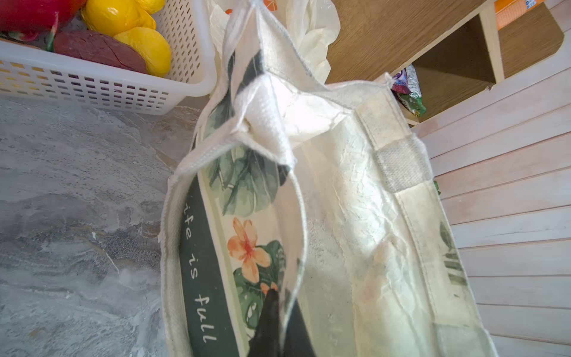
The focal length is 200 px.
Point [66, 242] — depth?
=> 0.199 meters
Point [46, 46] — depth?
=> 0.201 meters
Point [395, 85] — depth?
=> 0.385 meters
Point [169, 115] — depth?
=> 0.303 meters
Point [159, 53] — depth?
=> 0.261 meters
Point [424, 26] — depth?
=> 0.234 meters
